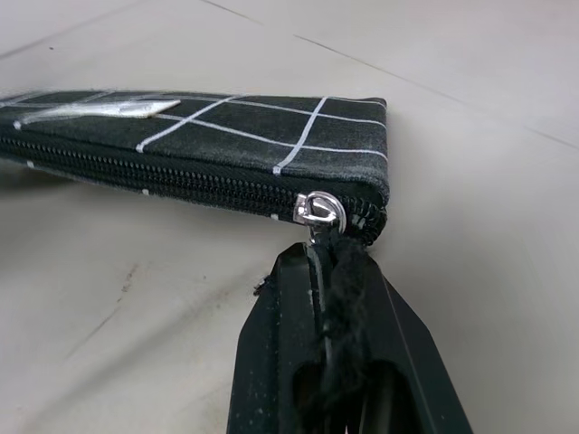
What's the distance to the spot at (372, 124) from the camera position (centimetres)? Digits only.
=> 14.6
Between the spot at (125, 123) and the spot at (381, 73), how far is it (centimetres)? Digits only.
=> 16.5
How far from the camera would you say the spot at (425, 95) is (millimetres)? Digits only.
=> 208
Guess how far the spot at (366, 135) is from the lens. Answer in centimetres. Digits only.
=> 13.4
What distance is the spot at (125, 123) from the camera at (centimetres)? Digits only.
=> 12.3
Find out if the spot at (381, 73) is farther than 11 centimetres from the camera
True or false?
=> true
